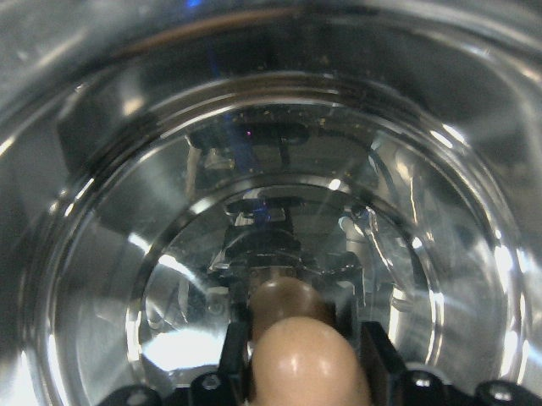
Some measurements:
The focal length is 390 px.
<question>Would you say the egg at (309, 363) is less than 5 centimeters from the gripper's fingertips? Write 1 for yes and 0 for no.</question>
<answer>1</answer>
